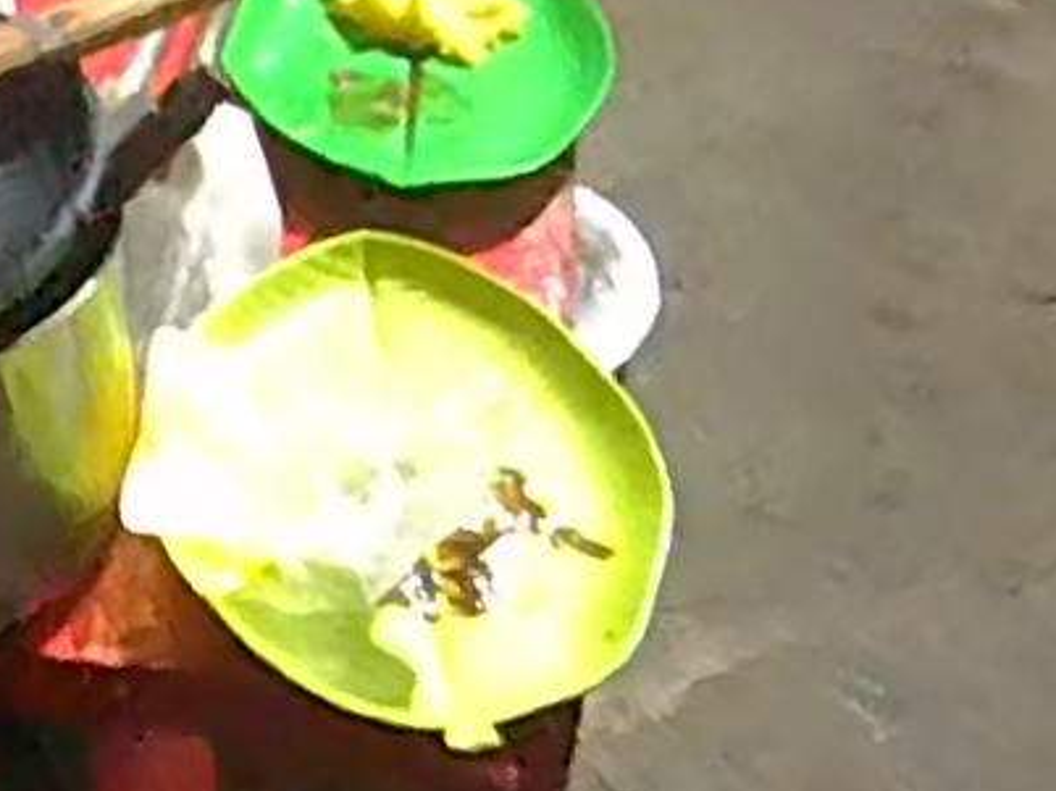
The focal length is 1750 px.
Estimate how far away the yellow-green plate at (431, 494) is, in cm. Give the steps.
Edge pixels: (218, 302), (601, 688)
Real size ≈ 28.8 cm
Size in the image = √((601 - 218)² + (688 - 302)²) = 544 px
Distance from the camera = focal length · real size / size in the image = 1750 · 28.8 / 544 = 92.6 cm
